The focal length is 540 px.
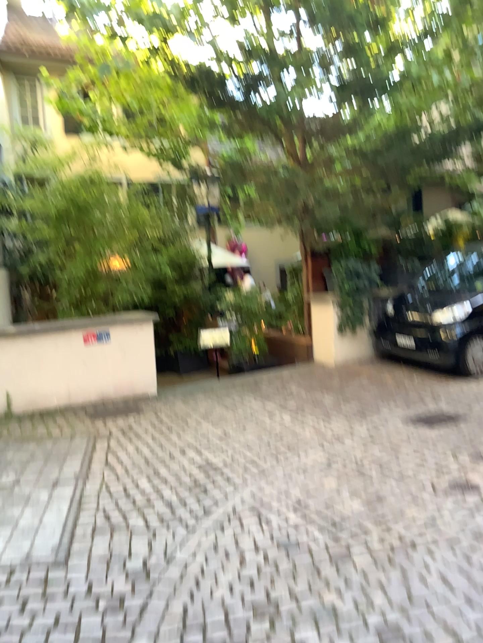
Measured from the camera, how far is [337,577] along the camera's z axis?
2.44m

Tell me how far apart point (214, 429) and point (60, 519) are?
1708mm

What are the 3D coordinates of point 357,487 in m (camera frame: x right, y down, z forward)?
(0.74, 1.09, 3.39)

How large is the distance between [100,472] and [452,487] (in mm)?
2337

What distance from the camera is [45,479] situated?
3666 mm

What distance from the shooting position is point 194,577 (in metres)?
2.50

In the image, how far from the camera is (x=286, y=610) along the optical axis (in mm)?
2189

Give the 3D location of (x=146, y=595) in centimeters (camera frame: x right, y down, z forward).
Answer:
(-42, 124, 237)

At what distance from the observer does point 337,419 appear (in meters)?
4.69

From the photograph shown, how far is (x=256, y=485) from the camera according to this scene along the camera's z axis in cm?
349

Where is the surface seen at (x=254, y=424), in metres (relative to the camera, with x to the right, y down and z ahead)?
(0.12, 0.96, 4.67)

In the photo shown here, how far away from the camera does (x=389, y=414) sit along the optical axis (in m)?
4.72

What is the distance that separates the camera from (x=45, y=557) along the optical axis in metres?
2.69

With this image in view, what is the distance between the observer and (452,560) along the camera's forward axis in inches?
102

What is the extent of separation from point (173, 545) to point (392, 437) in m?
2.06
